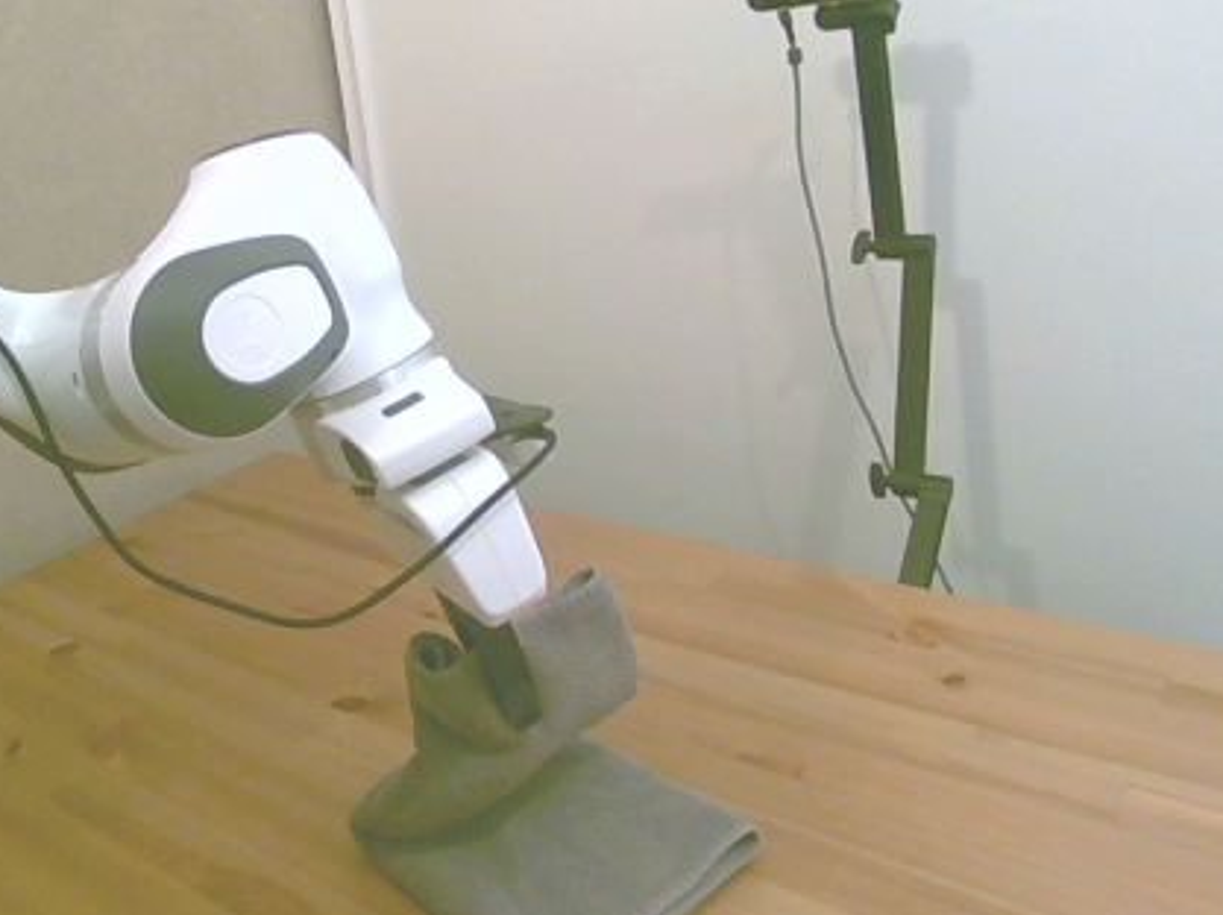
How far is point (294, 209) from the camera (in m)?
0.56
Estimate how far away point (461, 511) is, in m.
0.54
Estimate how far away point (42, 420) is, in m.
0.57
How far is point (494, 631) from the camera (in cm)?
62.7
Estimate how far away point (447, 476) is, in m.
0.55
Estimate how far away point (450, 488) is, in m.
0.54
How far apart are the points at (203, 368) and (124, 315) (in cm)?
4.2
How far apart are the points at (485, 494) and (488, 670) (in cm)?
14.5
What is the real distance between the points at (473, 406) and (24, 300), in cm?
23.4
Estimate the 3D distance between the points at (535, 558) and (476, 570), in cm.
2.9
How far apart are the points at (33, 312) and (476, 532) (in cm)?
24.8
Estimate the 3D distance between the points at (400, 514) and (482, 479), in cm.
9.9
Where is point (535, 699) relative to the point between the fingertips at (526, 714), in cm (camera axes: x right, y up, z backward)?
0.4, 1.1, 0.8
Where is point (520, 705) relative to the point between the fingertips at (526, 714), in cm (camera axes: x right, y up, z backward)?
-0.4, 0.9, 1.1
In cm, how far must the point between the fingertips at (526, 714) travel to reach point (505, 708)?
1.8
